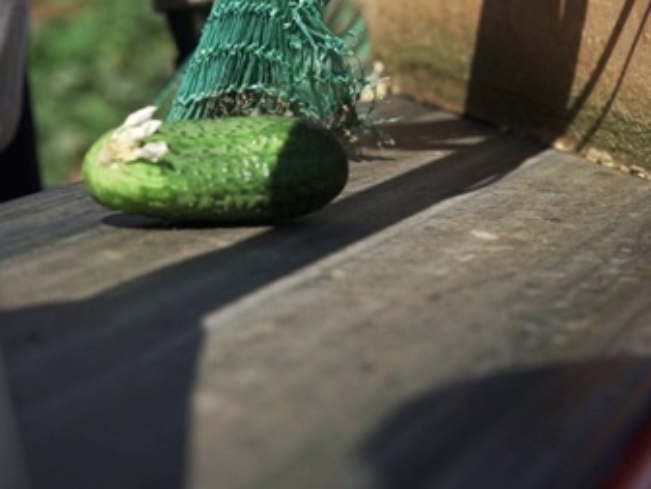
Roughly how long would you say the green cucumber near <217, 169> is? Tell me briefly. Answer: I'd put the green cucumber near <217, 169> at 4.0 in.
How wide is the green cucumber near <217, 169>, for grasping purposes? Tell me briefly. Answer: 1.6 in
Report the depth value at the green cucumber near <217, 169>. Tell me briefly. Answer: That's 32.7 in.
